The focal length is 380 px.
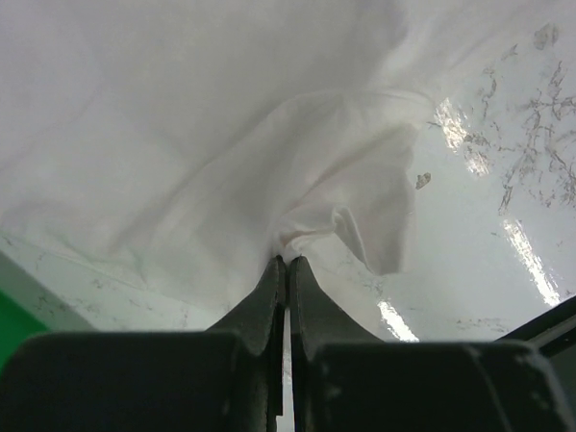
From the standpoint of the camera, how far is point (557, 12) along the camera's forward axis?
0.604 feet

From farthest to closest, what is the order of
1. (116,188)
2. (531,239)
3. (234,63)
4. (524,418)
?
1. (531,239)
2. (116,188)
3. (234,63)
4. (524,418)

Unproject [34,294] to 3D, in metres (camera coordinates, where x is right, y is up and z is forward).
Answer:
(-0.158, -0.049, 0.234)

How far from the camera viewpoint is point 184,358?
0.108ft

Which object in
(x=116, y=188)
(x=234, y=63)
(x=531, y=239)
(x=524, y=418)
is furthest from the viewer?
(x=531, y=239)

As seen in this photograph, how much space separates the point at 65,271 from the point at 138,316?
52 millimetres

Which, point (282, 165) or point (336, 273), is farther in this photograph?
point (336, 273)

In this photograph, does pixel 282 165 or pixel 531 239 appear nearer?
pixel 282 165

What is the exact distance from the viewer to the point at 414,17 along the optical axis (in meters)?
0.180

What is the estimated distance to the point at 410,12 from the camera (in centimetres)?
17.9

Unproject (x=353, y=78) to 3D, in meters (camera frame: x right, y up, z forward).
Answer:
(0.033, 0.070, 0.190)

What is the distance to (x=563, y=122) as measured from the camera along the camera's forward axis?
20.6 cm

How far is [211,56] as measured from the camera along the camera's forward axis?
18.6 cm

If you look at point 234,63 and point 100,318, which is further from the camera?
point 100,318

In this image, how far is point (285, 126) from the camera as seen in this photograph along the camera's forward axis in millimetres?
198

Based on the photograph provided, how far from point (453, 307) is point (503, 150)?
4.24 inches

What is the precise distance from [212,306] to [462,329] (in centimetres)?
17.2

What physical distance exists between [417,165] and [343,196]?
0.160ft

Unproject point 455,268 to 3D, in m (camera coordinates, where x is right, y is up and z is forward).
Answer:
(0.108, -0.034, 0.240)

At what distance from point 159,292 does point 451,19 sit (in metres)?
0.223

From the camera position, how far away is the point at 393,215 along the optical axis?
20.9cm

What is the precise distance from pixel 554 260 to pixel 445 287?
0.072m

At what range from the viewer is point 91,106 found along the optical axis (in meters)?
0.193
